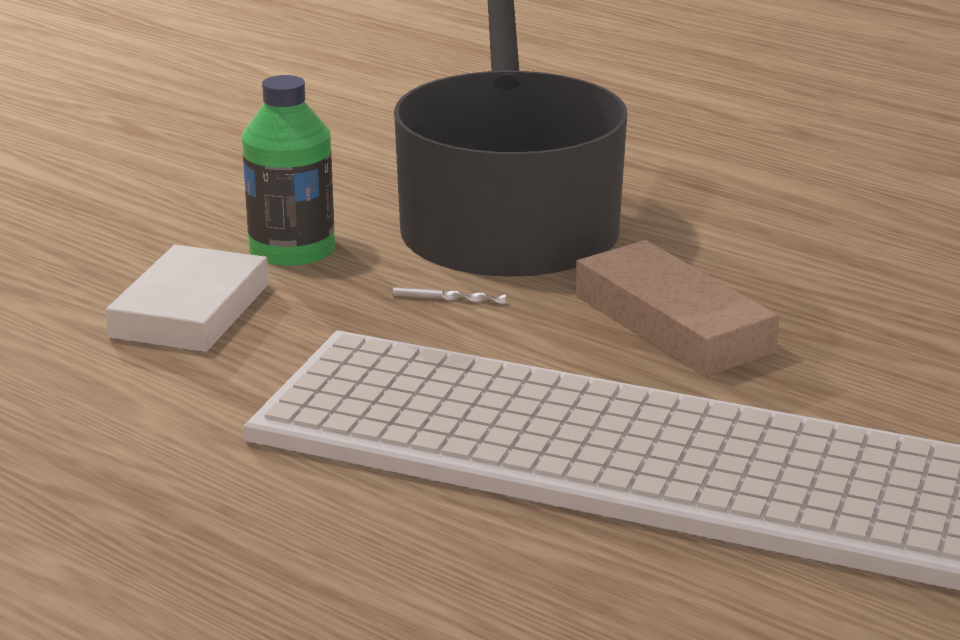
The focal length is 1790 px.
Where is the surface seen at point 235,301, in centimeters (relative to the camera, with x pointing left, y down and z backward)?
(16.5, -1.2, -120.8)

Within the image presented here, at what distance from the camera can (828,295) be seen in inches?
49.15

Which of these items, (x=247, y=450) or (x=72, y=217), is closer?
(x=247, y=450)

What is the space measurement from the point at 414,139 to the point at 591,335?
0.195 meters

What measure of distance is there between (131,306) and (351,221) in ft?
0.756

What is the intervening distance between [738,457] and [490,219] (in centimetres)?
30.7

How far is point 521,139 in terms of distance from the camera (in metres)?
1.400

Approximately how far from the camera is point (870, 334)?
3.926 feet

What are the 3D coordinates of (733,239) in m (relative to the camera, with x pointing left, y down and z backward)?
(-0.188, -0.060, -1.331)

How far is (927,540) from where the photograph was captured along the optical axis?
3.124 ft

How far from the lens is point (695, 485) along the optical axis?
1.003 m

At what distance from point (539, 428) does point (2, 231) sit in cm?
50.5

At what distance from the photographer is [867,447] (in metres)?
1.036

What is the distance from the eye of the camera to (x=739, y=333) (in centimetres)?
114.5

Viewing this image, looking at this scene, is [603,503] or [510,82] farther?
[510,82]

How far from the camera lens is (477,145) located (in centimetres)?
139.9

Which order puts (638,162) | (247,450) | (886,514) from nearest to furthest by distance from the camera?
(886,514) < (247,450) < (638,162)
